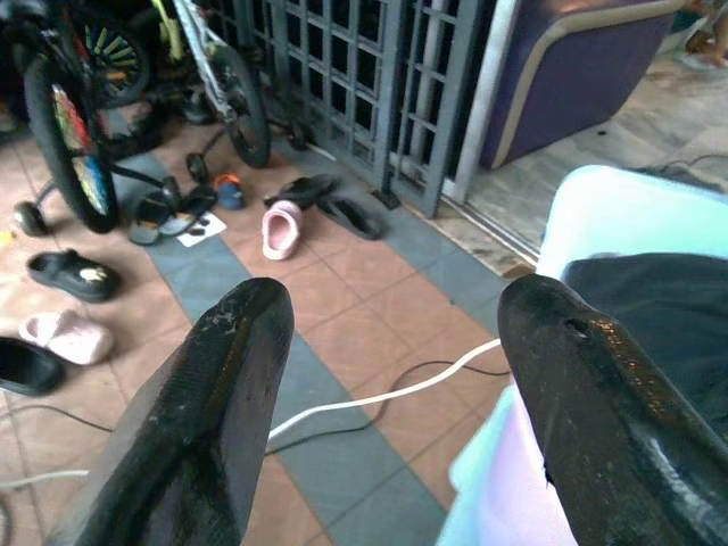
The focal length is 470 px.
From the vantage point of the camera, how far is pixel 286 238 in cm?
119.6

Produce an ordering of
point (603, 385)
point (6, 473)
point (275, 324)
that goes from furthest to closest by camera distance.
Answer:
point (6, 473), point (275, 324), point (603, 385)

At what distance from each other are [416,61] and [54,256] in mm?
990

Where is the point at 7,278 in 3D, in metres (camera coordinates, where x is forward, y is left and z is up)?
(1.088, 0.855, -0.013)

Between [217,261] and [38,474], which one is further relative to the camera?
[217,261]

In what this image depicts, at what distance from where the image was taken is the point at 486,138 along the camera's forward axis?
1345 millimetres

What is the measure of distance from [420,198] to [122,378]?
86.0cm

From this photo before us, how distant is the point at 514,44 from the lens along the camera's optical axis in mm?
1155

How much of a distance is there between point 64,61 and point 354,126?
752 mm

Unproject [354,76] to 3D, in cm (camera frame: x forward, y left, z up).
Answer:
(127.3, 3.2, 54.4)

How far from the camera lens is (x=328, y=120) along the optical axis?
56.49 inches

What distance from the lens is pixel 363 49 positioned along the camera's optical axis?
1207mm

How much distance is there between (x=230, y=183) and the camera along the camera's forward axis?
129.1cm

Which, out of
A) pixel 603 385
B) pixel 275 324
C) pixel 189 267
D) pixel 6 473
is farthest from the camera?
pixel 189 267

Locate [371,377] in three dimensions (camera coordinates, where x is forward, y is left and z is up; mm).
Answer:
(968, -11, -220)

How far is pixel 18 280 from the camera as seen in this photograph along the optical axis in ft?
3.556

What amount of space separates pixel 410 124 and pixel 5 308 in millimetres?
1082

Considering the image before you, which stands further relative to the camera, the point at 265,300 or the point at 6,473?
the point at 6,473

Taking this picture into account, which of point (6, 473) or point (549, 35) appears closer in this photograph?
point (6, 473)

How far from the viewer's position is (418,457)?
86.3 centimetres

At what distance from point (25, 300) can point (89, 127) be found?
44.2 centimetres

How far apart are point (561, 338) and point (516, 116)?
4.495ft

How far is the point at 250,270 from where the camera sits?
3.762 feet
